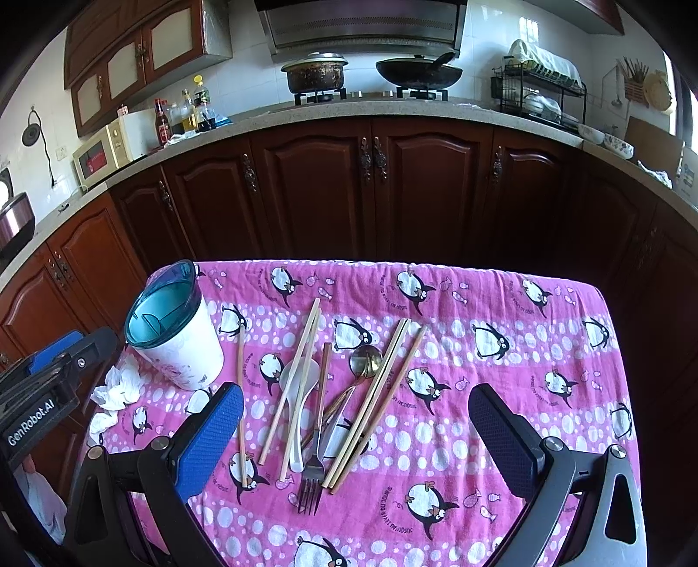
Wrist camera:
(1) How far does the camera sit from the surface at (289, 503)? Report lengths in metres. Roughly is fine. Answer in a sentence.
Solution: Seen from the camera, the surface at (289, 503) lies at a depth of 0.21 m.
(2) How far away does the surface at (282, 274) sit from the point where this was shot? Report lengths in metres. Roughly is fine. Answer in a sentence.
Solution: The estimated depth of the surface at (282, 274) from the camera is 0.40 m.
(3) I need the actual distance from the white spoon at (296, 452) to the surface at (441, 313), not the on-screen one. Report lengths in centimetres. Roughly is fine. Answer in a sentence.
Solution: The direct distance between the white spoon at (296, 452) and the surface at (441, 313) works out to 25 cm.
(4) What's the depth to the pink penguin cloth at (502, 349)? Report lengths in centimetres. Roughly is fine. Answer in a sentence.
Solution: In camera coordinates, the pink penguin cloth at (502, 349) has a depth of 32 cm.
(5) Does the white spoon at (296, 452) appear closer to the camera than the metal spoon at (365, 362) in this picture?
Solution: Yes
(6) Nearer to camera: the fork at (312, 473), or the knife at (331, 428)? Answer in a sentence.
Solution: Between the knife at (331, 428) and the fork at (312, 473), the nearer to the camera turns out to be the fork.
